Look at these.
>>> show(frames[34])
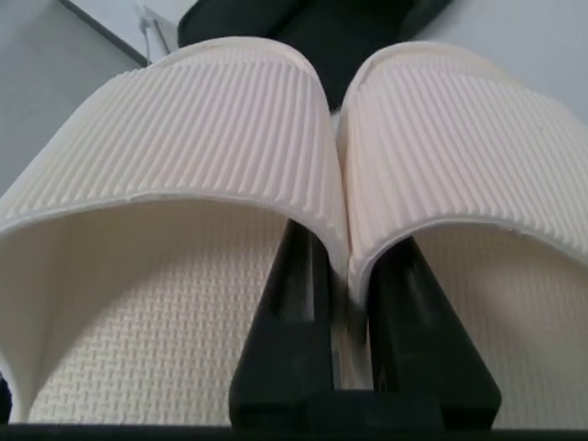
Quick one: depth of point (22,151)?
54 in.
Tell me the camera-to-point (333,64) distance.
13 in.
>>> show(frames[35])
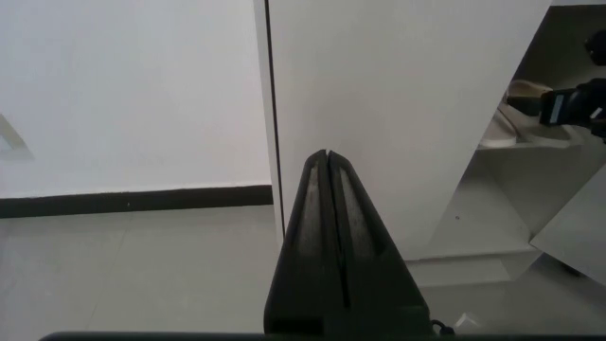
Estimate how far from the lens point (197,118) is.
23 in.
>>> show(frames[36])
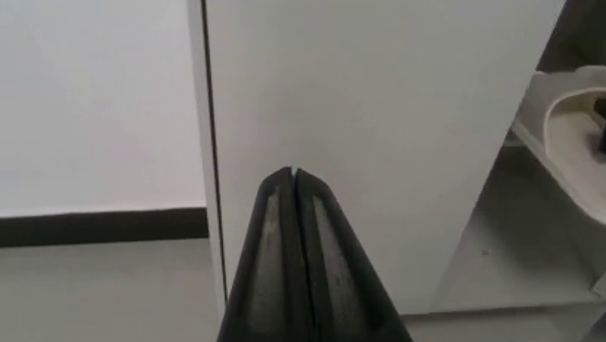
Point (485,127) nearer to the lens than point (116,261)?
Yes.
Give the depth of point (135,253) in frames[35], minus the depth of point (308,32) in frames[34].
13 in.
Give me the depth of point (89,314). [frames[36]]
26 in.
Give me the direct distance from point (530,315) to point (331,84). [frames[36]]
22 in.
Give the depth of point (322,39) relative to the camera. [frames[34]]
14 in.
